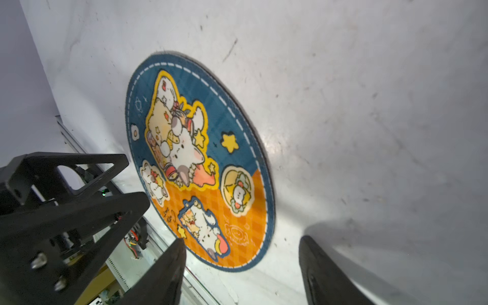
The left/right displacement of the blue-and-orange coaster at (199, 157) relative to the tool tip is 3.1 cm to the left.
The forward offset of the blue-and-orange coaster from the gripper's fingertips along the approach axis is 4.6 cm.
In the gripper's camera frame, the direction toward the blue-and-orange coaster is up.
